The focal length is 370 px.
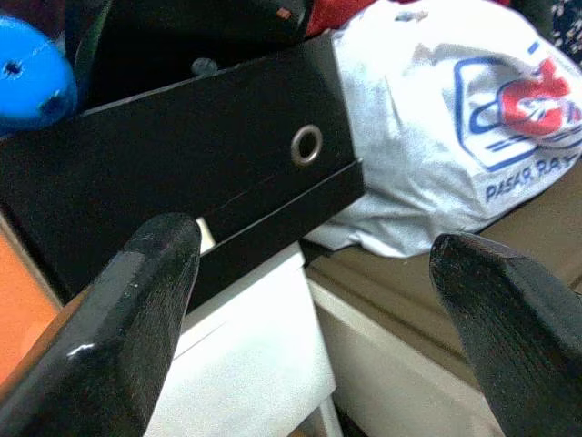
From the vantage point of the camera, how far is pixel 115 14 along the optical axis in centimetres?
17.3

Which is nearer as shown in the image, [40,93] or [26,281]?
[40,93]

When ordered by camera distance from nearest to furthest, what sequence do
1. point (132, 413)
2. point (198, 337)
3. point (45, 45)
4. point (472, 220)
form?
1. point (132, 413)
2. point (45, 45)
3. point (198, 337)
4. point (472, 220)

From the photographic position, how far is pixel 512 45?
0.309m

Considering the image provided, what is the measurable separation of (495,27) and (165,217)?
34.4 centimetres

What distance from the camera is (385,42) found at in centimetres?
31.7

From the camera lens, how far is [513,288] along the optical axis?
0.067m

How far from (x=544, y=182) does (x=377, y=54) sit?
0.698 ft

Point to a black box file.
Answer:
[199,172]

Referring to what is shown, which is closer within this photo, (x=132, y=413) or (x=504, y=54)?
(x=132, y=413)

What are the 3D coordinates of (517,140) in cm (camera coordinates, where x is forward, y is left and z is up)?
(33.6, -20.5, 6.9)

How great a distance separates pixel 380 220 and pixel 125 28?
9.74 inches

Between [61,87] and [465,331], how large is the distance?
0.163 meters

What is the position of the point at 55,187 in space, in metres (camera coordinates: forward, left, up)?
(0.171, 0.110, 0.014)

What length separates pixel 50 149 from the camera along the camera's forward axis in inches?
6.44

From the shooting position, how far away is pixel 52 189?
0.559 ft

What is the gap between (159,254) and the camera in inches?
2.87

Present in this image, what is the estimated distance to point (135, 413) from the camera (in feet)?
0.215
